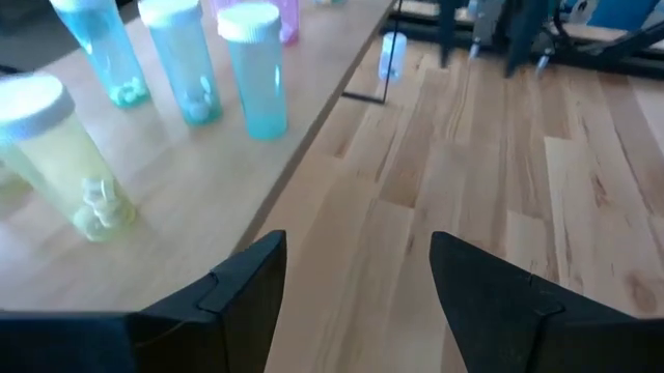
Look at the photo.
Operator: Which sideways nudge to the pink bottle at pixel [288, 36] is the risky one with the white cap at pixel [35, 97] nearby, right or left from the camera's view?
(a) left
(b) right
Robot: (a)
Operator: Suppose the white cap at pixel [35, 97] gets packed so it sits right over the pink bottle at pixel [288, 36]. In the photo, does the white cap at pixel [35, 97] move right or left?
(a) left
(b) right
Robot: (b)
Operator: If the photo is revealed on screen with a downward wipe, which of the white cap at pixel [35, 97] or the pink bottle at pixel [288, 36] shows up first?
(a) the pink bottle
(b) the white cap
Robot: (a)
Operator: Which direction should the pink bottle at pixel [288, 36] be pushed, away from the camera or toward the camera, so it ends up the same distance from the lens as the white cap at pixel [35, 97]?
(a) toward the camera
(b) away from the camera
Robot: (a)
